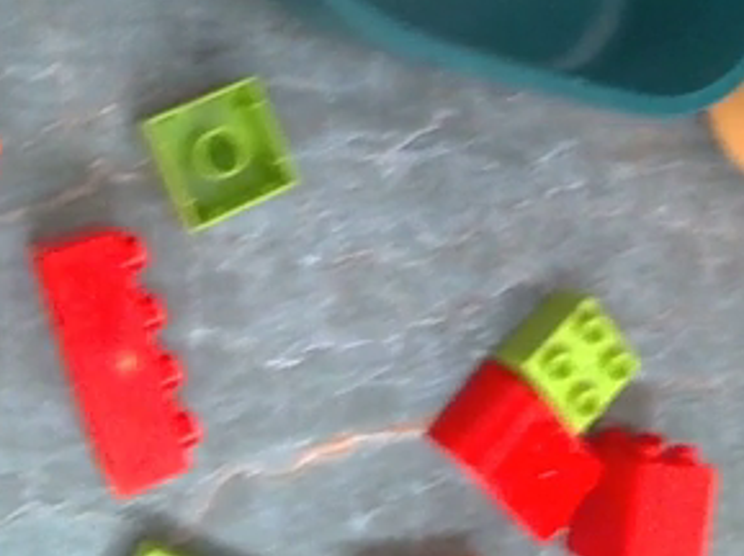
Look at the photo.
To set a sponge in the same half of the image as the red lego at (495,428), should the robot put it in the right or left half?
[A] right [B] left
A
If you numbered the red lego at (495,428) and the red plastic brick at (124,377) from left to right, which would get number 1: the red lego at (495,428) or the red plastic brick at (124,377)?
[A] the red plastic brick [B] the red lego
A
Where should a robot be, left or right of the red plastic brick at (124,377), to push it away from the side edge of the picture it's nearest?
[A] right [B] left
B
